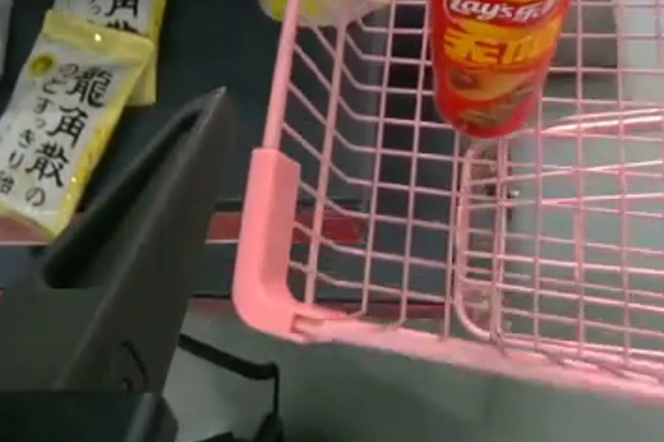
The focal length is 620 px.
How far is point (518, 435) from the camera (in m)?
0.883
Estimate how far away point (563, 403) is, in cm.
88.7
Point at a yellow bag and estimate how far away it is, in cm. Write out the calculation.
Position in the image: (49, 139)
Edge pixels: (9, 216), (102, 28)
Size in the image = √((102 − 9)² + (216 − 28)²) = 210 px
True size ≈ 18.4 cm
Depth = focal length × true size ÷ size in the image = 620 × 18.4 ÷ 210 = 54.3 cm
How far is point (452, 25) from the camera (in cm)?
25.2
